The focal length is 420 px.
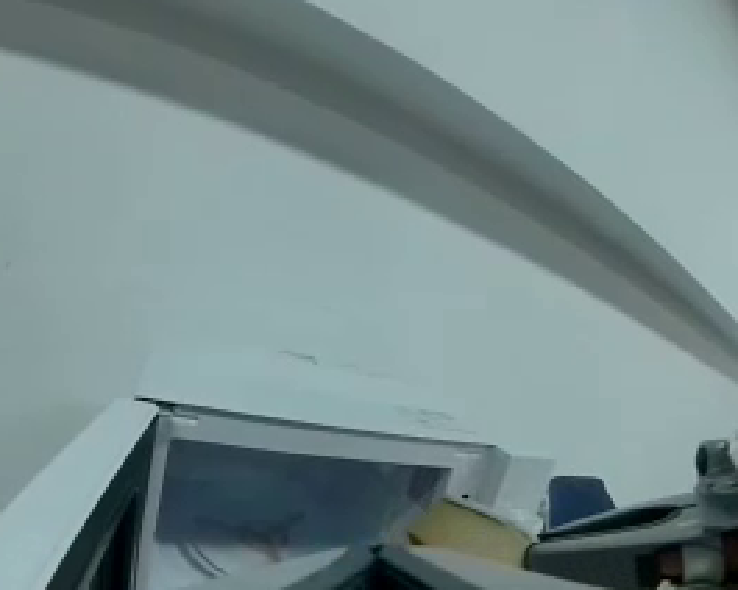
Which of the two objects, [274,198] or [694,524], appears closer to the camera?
[694,524]

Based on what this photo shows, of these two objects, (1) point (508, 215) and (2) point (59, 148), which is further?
(1) point (508, 215)

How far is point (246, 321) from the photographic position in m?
0.696

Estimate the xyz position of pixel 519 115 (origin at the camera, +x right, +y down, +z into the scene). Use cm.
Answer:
(27.4, -33.5, 73.5)

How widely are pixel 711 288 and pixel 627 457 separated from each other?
25.59 inches

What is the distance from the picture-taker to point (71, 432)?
22.41 inches

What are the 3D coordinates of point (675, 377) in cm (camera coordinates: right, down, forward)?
(118.5, 28.9, 139.8)

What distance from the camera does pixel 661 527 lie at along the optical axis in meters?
0.180

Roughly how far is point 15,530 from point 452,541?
271 millimetres

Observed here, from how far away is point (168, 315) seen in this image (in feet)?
2.095

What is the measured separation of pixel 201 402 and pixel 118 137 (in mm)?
511

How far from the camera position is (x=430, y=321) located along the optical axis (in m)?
0.862

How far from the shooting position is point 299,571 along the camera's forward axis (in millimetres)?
87

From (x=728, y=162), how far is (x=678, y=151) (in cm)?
44.5

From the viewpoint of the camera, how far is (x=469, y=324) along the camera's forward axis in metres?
0.910

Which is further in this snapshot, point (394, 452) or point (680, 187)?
point (680, 187)

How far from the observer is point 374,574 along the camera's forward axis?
0.092m
